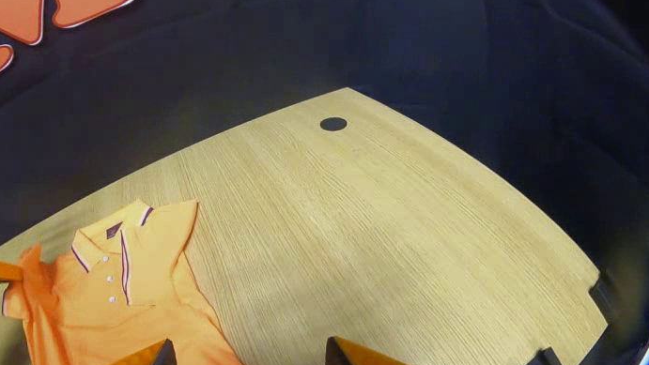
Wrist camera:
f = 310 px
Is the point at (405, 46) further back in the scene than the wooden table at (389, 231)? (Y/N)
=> Y.
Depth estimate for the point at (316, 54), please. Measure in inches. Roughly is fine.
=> Approx. 23 in.
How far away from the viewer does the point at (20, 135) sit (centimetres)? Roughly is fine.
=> Approx. 33 cm.
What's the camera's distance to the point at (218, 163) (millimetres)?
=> Approx. 520 mm.
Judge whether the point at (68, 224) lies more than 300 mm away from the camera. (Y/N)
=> Y.
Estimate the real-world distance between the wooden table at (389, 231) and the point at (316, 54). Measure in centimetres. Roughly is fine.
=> Approx. 43 cm.
